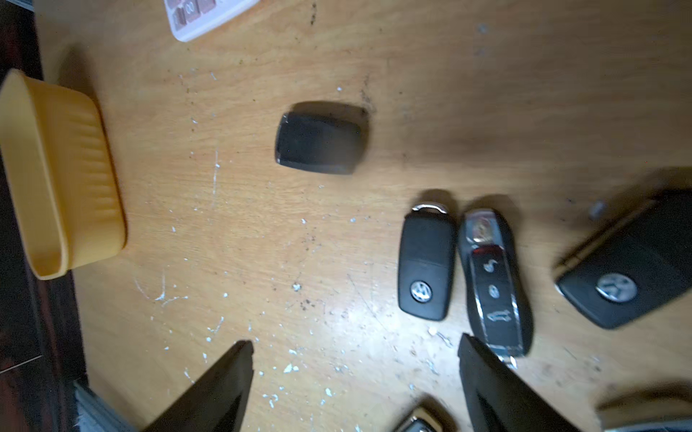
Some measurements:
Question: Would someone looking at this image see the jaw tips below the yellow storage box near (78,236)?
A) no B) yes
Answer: B) yes

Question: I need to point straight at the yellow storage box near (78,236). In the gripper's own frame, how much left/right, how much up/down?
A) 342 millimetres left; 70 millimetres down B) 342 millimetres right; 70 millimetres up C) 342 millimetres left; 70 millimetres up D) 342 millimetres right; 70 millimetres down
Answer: A) 342 millimetres left; 70 millimetres down

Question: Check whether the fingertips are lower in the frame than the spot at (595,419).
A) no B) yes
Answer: A) no

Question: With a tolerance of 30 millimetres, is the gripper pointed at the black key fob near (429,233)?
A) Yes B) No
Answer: B) No

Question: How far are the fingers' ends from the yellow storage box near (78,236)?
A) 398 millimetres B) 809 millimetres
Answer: A) 398 millimetres

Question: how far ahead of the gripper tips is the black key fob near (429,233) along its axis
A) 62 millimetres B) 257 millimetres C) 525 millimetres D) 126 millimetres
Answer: A) 62 millimetres

